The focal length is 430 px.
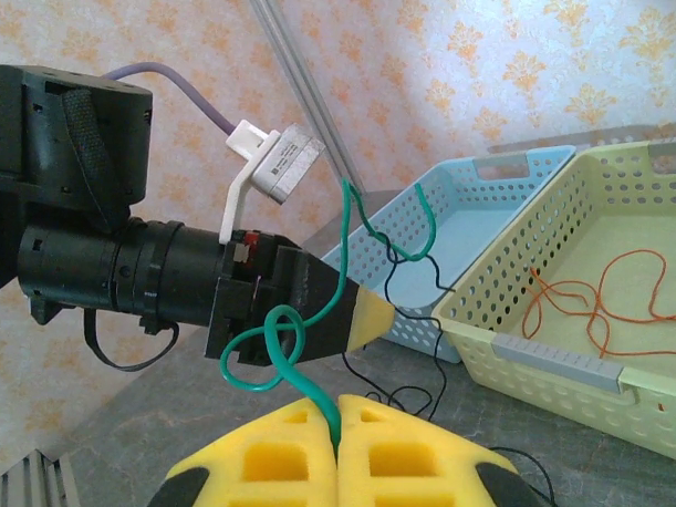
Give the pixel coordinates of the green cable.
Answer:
(269,329)

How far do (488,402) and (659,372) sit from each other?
0.401ft

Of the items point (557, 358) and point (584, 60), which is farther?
point (584, 60)

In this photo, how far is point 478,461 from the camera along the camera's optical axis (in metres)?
0.064

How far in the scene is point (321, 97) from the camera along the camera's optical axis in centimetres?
87.4

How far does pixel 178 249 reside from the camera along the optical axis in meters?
0.221

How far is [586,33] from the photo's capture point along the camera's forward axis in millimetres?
494

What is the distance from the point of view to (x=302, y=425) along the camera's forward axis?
7.7 centimetres

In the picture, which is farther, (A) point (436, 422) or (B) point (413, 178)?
(B) point (413, 178)

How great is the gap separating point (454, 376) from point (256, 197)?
55.8cm

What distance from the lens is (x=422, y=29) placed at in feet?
2.083

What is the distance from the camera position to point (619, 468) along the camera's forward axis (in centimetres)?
27.0

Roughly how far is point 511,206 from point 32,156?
54.3 centimetres

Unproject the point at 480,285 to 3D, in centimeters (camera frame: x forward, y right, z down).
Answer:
(38.1, 12.6, 2.8)

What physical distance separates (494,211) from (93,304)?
20.77 inches

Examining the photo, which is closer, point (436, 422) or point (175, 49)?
point (436, 422)

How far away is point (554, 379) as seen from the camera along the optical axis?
0.285 m

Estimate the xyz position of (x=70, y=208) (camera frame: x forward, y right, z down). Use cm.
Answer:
(20.6, -12.9, -2.2)
